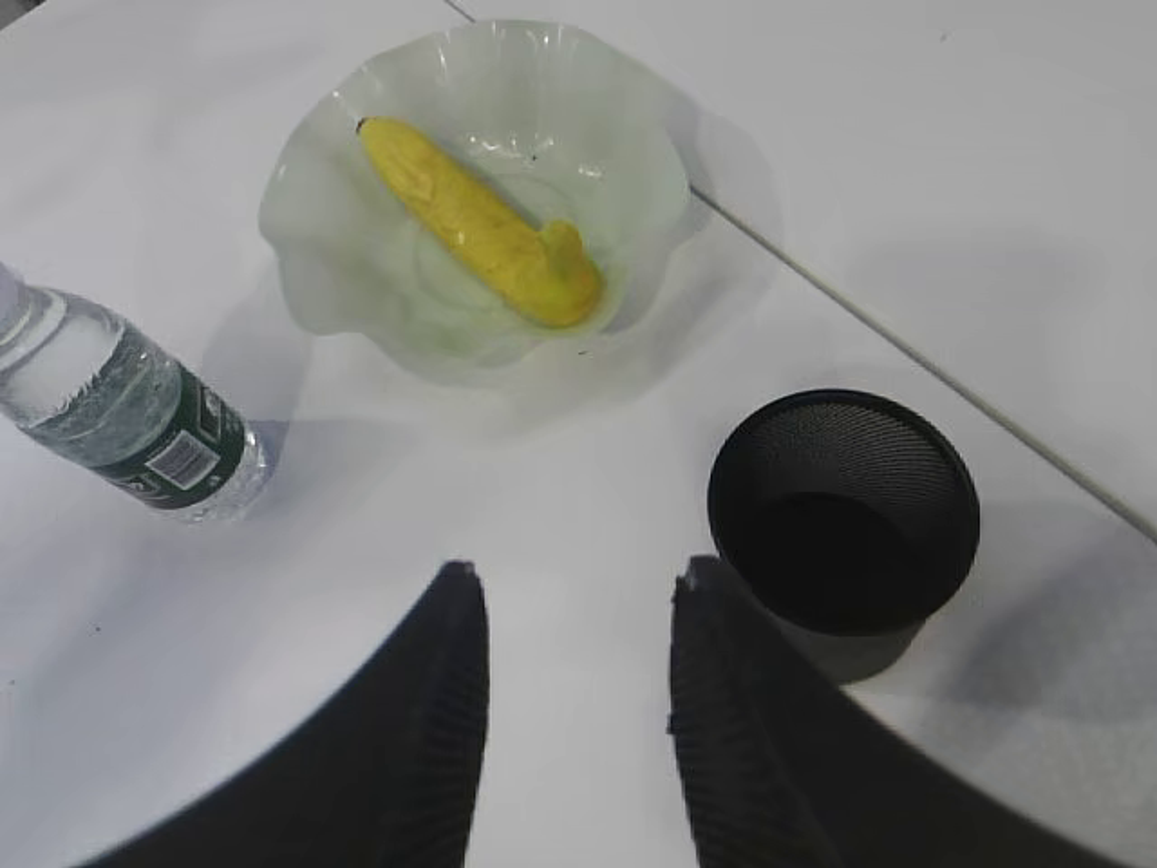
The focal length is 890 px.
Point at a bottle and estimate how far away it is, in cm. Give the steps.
Location: (118, 407)
Endpoints: (81, 465), (151, 341)
Size in pixels = sqrt((151 - 81)^2 + (465 - 341)^2) = 142 px
Real size: about 5.5 cm
Depth = focal length * real size / size in pixels = 890 * 5.5 / 142 = 34.5 cm
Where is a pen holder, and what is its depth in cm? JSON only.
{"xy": [841, 509], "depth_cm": 35.3}
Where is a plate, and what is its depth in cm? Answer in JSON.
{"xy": [328, 181], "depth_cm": 45.4}
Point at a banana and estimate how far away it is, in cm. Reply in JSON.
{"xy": [479, 225], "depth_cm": 43.0}
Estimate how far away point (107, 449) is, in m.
0.348
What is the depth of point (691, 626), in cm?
10.2
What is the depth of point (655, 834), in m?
0.339
